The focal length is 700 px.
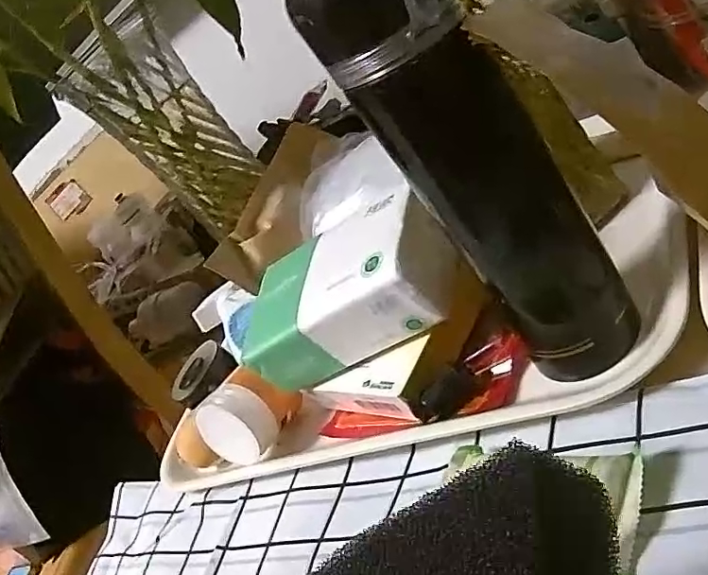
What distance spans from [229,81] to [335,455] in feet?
3.017

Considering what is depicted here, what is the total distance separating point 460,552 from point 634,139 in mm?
225

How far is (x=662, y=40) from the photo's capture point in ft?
2.150

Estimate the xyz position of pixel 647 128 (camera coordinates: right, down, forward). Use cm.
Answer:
(12.8, -7.8, 29.9)

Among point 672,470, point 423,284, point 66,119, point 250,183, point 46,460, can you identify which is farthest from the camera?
point 66,119

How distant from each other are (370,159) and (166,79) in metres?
0.183

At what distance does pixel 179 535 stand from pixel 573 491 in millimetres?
446

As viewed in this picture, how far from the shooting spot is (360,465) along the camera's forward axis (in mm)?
426

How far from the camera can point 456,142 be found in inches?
11.77

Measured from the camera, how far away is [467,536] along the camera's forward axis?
0.121m

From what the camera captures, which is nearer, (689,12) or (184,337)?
(689,12)

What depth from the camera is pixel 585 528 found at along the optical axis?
118 mm

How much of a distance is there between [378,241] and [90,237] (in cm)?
116.1

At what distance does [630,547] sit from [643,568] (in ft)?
0.035

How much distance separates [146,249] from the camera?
4.145 feet

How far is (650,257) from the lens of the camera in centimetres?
39.0

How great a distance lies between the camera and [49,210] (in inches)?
58.71

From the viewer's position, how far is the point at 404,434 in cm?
39.3

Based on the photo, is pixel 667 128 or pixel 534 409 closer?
pixel 667 128

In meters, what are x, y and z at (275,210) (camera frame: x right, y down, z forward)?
(-0.064, -0.063, 0.572)

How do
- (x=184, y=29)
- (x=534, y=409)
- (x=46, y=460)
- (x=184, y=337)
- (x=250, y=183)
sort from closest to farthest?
(x=534, y=409) < (x=250, y=183) < (x=46, y=460) < (x=184, y=337) < (x=184, y=29)

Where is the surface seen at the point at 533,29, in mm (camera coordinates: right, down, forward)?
(78, -125, 314)

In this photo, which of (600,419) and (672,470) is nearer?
(672,470)
